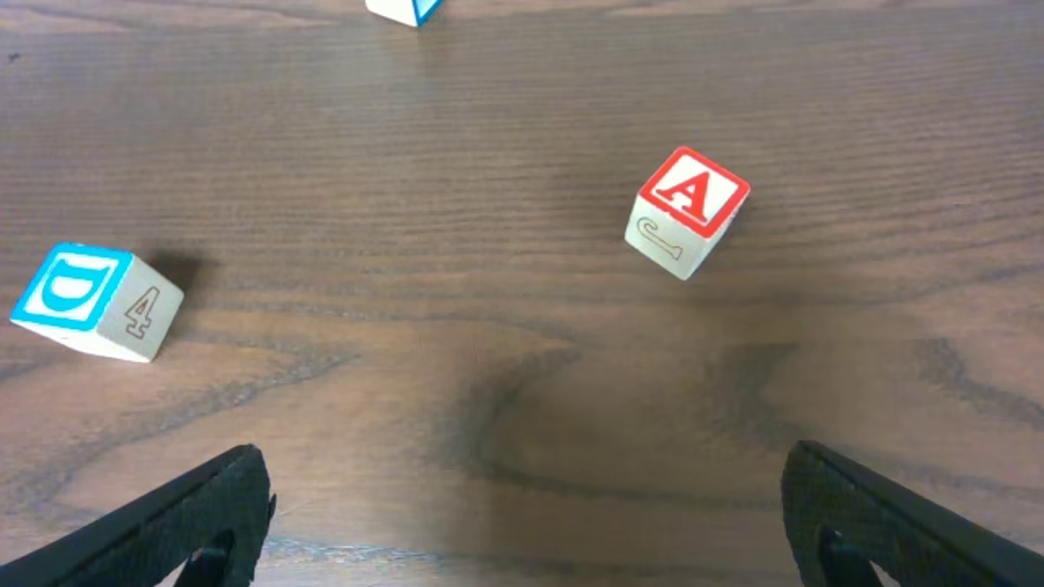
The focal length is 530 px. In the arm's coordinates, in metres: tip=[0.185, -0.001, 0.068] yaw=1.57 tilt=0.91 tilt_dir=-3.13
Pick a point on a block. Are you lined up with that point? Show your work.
Block: at (100, 302)
Where the gripper would land if lowered straight down: (522, 520)
Error right in the picture ≈ -0.135 m
Error up in the picture ≈ 0.061 m
Picture right, in the arm's axes = (cos(yaw), sin(yaw)) = (cos(1.57), sin(1.57)) = (0.001, 1.000)
Picture up, in the arm's axes = (-sin(yaw), cos(yaw)) = (-1.000, 0.001)
Move = error right * picture right + error up * picture up = -0.135 * (0.001, 1.000) + 0.061 * (-1.000, 0.001) = (-0.061, -0.135) m
Target = tip + move = (0.185, -0.001) + (-0.061, -0.135) = (0.124, -0.136) m
Distance to move = sqrt((-0.061)^2 + (-0.135)^2) = 0.148 m
Lined up (within 0.02 m)? 0.148 >= 0.02, so no
